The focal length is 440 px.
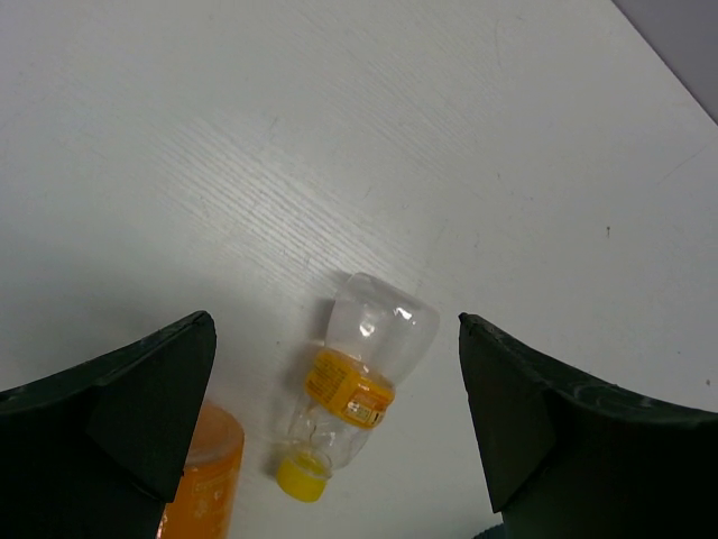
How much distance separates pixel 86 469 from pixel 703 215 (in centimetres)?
53.9

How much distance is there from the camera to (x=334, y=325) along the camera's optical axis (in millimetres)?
295

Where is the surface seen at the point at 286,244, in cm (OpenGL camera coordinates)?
(-4.3, 2.0, -29.8)

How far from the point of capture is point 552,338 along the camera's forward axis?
37.5 centimetres

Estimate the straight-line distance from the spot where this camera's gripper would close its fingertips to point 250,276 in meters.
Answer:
0.15

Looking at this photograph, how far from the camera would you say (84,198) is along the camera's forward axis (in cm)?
25.8

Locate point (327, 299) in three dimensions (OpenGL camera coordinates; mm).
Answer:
(-16, -18, -310)

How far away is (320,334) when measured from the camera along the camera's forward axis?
12.21 inches

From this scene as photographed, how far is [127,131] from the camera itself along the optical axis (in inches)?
10.40

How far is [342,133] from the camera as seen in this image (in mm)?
308

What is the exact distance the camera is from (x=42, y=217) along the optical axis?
0.825ft

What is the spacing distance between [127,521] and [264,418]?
0.21 meters

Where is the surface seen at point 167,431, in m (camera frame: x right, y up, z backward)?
(-0.047, -0.041, -0.113)

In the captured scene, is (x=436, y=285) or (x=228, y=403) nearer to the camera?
(x=228, y=403)

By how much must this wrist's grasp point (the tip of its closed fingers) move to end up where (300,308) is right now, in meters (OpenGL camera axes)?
(-0.029, -0.007, -0.153)

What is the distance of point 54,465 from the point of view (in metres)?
0.07

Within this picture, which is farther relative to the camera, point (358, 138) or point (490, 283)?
point (490, 283)

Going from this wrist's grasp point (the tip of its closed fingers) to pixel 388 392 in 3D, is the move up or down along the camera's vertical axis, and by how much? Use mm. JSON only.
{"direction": "down", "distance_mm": 56}

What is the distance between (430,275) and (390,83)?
0.471 ft

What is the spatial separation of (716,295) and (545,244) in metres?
0.22

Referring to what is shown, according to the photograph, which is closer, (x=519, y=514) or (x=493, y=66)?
(x=519, y=514)

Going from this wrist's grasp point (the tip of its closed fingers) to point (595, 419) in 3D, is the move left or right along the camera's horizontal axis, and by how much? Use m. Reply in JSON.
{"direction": "right", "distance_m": 0.042}

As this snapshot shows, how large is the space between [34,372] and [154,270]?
0.289ft

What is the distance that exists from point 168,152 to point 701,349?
1.696 feet

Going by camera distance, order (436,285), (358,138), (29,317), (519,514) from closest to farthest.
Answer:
(519,514) → (29,317) → (358,138) → (436,285)

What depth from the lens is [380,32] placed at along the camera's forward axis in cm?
31.5

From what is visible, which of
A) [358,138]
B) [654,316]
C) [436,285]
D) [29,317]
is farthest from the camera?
[654,316]
